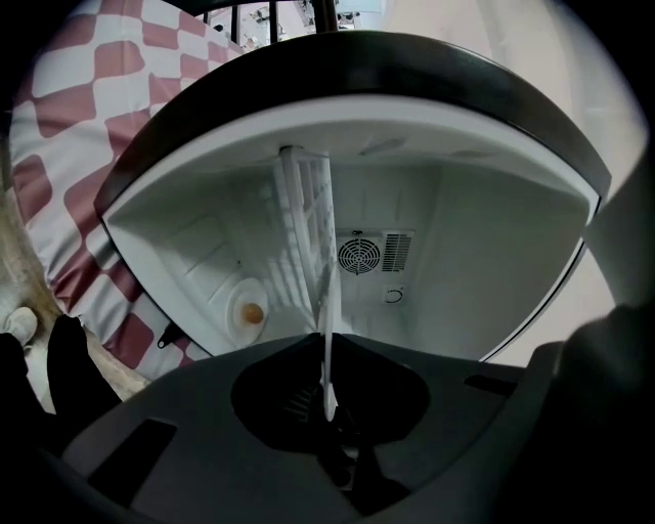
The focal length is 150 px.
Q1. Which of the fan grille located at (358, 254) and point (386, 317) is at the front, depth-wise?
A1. the fan grille located at (358, 254)

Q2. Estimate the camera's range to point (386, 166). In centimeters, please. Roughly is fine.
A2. 20 cm

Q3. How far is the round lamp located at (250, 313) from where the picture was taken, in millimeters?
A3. 306 mm

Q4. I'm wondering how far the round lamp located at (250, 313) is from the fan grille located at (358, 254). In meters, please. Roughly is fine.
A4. 0.26 m

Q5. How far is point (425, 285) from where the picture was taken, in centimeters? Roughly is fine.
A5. 28 cm

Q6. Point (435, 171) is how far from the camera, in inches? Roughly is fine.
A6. 8 in

